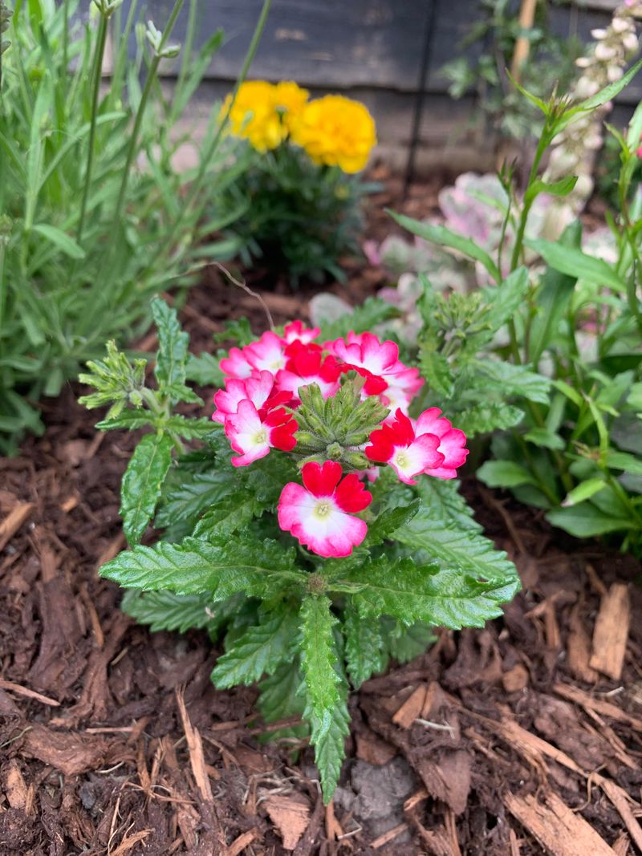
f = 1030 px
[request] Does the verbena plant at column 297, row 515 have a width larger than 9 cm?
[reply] Yes.
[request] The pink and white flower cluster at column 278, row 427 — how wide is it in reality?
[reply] Approximately 6.7 cm.
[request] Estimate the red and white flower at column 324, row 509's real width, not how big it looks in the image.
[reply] It measures about 2.2 cm.
